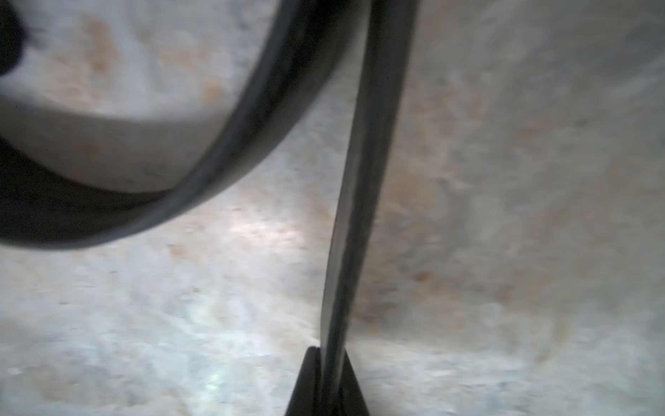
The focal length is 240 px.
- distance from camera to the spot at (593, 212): 7.1cm
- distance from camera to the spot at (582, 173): 6.7cm
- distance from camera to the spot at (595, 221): 7.1cm
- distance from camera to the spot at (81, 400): 16.2cm
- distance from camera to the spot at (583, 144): 6.5cm
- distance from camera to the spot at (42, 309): 12.8cm
